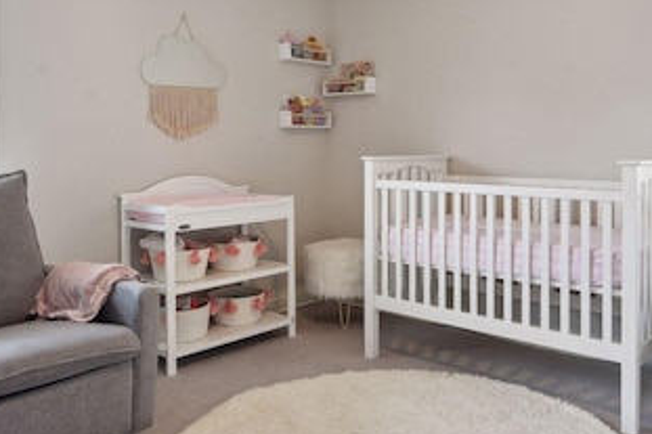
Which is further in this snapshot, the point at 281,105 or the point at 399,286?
the point at 281,105

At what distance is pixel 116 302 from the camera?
2379mm

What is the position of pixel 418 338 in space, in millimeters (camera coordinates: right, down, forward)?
(536, 686, 3610)

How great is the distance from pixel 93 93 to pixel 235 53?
979 mm

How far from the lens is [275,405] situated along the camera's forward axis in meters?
2.66

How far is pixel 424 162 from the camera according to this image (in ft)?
11.9

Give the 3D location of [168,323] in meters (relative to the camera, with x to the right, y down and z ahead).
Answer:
(-0.75, 0.50, 3.03)

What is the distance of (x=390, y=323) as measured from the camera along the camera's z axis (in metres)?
3.96

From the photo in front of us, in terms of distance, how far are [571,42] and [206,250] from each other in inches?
87.5

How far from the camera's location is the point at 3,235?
244cm

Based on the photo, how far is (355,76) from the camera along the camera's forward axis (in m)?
4.19

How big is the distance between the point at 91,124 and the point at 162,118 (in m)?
0.42

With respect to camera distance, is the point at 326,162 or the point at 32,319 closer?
the point at 32,319

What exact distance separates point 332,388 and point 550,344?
0.97 meters

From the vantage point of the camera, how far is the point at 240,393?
2.82 metres

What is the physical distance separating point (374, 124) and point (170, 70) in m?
1.42

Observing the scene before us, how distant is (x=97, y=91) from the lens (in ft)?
10.5

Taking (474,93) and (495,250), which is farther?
(474,93)

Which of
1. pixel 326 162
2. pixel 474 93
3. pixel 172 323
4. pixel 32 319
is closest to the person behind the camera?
pixel 32 319

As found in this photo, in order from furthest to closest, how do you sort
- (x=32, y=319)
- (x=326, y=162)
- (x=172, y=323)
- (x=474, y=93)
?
(x=326, y=162) > (x=474, y=93) > (x=172, y=323) > (x=32, y=319)

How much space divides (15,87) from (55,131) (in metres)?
0.28

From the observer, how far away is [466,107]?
3663 millimetres

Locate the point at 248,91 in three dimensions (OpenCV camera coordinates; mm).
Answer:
(-498, -822, 3900)
